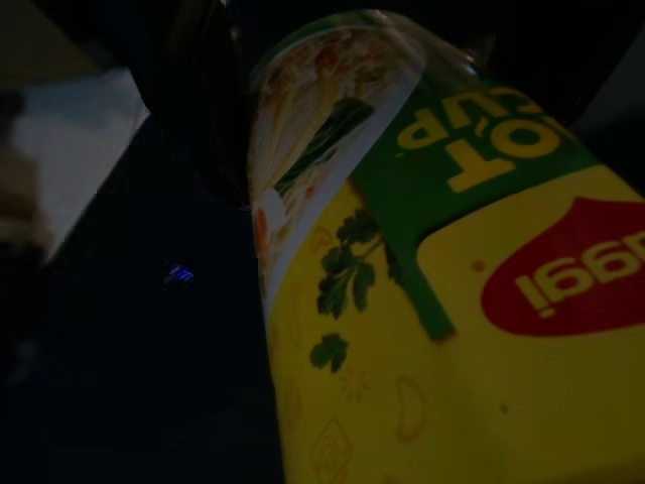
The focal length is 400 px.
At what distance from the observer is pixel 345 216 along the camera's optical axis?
0.204 feet

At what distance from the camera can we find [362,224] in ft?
0.201

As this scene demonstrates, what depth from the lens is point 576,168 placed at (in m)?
0.056

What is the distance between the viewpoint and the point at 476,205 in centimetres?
5.7

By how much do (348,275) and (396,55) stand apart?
43mm

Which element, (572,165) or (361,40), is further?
(361,40)

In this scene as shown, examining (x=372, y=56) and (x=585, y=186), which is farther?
(x=372, y=56)

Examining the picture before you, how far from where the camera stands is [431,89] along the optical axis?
66mm

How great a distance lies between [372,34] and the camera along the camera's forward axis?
0.081 meters

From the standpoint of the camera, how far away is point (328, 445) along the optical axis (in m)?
0.062

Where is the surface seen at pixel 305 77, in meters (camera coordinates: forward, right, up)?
(0.081, -0.003, 0.035)

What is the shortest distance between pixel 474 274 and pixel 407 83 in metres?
0.035

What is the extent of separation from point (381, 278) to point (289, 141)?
3.2 centimetres

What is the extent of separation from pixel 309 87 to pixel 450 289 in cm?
4.9

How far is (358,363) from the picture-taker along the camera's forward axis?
6.0cm

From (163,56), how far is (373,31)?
4.3cm

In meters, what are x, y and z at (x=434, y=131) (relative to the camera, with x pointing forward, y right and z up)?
(0.061, 0.017, 0.018)

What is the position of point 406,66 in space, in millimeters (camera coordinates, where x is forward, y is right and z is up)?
(71, 15, 33)

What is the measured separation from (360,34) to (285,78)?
18 mm

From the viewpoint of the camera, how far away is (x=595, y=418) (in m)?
0.044
